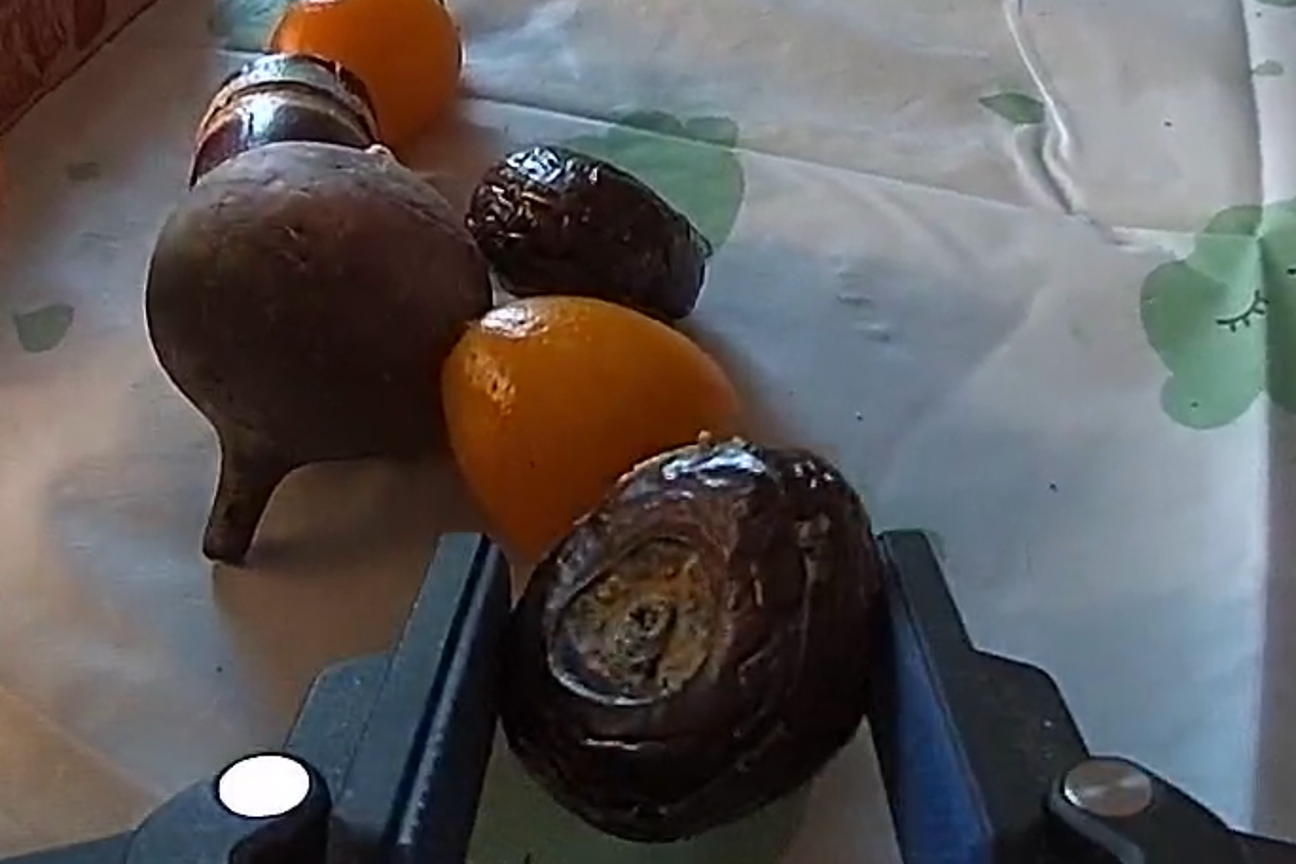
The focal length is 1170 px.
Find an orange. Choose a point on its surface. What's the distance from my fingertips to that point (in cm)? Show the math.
Where the fingertips would meet: pixel (682, 581), depth ~ 12.9 cm
Orange: pixel (559, 396), depth ~ 13.7 cm
Forward = object depth - fingertip depth = 13.7 - 12.9 = 0.8 cm
Right of the fingertips ~ -1.4 cm
Down from the fingertips ~ -2.0 cm
Straight-line distance = sqrt(forward**2 + right**2 + down**2) = sqrt(0.8**2 + (-1.4)**2 + (-2.0)**2) = 2.6 cm
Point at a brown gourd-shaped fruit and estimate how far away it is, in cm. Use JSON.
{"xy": [306, 285], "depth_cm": 14.1}
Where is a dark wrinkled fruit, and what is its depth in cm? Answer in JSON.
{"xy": [684, 671], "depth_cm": 9.9}
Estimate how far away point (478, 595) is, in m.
0.107
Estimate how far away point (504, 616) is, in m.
0.112
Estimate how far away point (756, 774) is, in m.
0.097
